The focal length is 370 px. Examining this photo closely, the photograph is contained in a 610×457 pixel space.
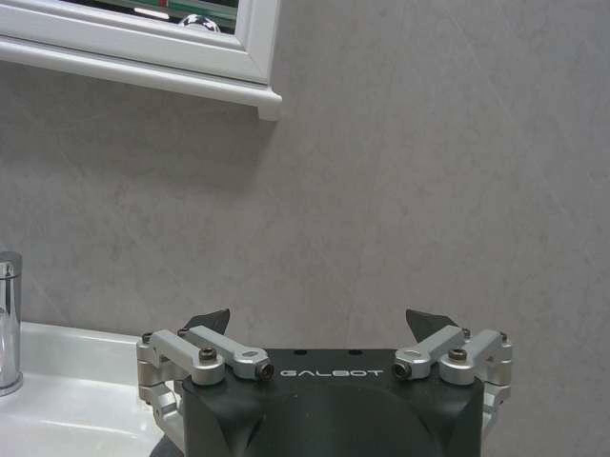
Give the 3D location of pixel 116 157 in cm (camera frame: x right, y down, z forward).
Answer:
(-26.8, -10.8, 54.5)

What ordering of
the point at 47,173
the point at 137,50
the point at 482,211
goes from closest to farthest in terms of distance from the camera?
the point at 137,50, the point at 47,173, the point at 482,211

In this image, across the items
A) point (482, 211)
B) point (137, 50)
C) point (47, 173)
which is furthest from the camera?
point (482, 211)

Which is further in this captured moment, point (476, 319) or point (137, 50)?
point (476, 319)

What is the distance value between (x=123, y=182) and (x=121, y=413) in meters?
0.326

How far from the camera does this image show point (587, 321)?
63.2 centimetres

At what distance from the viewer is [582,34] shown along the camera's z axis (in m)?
0.567

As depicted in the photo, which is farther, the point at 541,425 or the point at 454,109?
the point at 541,425

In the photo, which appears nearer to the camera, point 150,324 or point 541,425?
point 150,324

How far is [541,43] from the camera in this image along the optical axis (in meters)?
0.565

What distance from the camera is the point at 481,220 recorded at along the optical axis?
598 mm

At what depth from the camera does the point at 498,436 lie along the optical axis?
2.139ft

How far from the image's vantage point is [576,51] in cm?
57.0

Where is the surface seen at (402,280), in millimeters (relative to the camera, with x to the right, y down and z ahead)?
(169, 81, 606)

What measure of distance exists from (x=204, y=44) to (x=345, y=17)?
9.00 inches

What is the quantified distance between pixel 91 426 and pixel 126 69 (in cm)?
44.6

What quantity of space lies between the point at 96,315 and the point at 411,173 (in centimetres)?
53.8

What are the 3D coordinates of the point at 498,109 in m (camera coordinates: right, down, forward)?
(0.311, -0.191, 0.574)

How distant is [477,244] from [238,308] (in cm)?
40.0

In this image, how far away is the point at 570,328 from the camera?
0.632m

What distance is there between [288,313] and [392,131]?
0.330m

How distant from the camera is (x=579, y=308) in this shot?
628mm

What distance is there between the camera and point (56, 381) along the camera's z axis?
0.540 m
